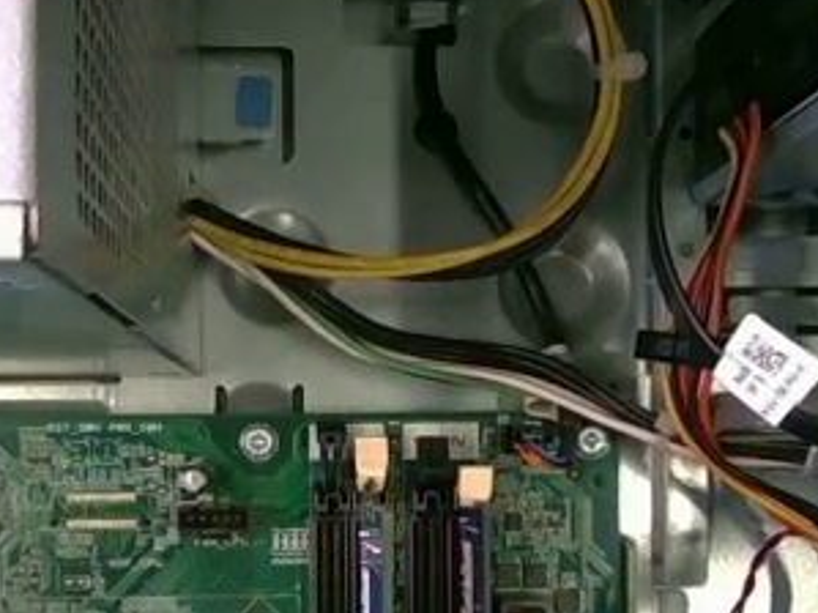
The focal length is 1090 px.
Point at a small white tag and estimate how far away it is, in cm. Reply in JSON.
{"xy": [764, 368], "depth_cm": 15.8}
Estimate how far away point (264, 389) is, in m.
0.243
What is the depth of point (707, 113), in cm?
20.4
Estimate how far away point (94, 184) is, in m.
0.122
